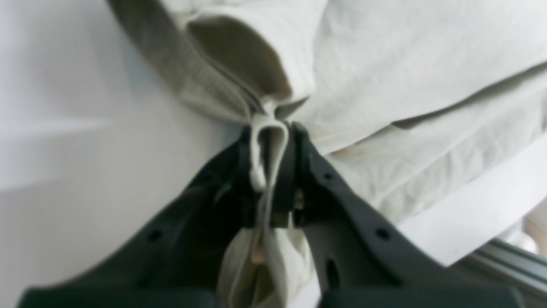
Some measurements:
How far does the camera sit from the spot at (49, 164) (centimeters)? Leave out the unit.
9.7
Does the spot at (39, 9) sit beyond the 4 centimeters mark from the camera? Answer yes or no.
Yes.
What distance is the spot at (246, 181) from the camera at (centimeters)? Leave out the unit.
9.1
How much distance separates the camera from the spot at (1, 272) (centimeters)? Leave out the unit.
9.5
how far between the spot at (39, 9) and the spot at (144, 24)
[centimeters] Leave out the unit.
3.7
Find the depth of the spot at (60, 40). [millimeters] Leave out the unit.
94
